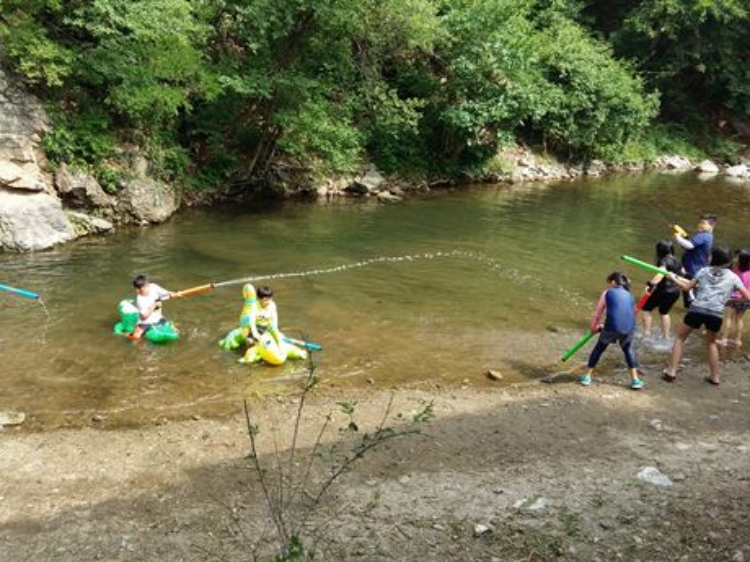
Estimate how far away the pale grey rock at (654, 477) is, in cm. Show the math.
Opposite edges: (638, 471), (672, 484)
Physical size ≈ 33.9 cm
Apparent size = sqrt((672 - 638)^2 + (484 - 471)^2) = 36 px
Focal length ≈ 700 px
Distance from the camera = focal length * physical size / apparent size = 700 * 33.9 / 36 = 659.2 cm
